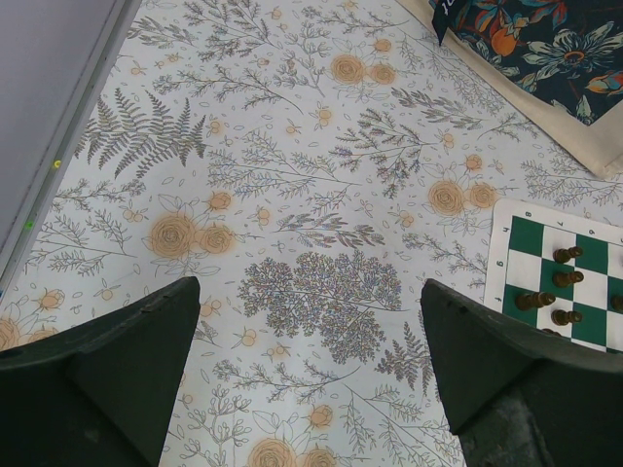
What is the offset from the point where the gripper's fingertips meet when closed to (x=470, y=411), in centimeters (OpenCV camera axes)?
(4.4, 2.7, -5.0)

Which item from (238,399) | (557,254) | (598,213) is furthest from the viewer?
(598,213)

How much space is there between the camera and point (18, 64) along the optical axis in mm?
351

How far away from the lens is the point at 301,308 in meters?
0.355

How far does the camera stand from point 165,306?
0.117m

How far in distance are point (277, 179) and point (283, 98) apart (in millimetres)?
95

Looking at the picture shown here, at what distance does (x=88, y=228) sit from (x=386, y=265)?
28.7 centimetres

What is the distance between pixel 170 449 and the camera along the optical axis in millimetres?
314

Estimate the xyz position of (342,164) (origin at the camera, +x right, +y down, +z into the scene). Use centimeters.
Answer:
(3.1, -7.5, 39.7)

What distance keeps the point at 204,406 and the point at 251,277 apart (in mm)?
118

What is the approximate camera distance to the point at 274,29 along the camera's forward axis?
43.2cm

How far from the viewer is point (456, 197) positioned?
0.400 meters

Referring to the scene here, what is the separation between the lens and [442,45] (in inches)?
17.71

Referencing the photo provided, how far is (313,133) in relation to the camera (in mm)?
403

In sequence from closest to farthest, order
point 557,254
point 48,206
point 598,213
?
point 48,206, point 557,254, point 598,213

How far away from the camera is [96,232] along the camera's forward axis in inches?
13.94

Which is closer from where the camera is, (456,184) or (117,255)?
(117,255)

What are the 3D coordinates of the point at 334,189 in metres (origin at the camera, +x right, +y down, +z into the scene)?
(0.022, -0.049, 0.389)

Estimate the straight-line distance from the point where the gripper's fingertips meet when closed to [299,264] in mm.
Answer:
217

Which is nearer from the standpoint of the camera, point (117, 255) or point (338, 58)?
point (117, 255)

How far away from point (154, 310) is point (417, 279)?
0.304 metres

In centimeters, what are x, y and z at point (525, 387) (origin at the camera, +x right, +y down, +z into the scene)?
(4.2, 3.0, 7.4)

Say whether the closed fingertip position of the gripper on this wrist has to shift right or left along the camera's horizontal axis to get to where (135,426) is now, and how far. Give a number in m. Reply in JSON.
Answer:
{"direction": "left", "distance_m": 0.044}

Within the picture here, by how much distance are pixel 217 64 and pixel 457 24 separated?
10.48 inches

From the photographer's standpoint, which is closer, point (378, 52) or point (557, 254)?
point (557, 254)

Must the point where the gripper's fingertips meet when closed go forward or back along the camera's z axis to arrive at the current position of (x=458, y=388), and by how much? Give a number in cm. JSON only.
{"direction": "back", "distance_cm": 4.0}

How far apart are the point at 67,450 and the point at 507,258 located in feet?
1.316
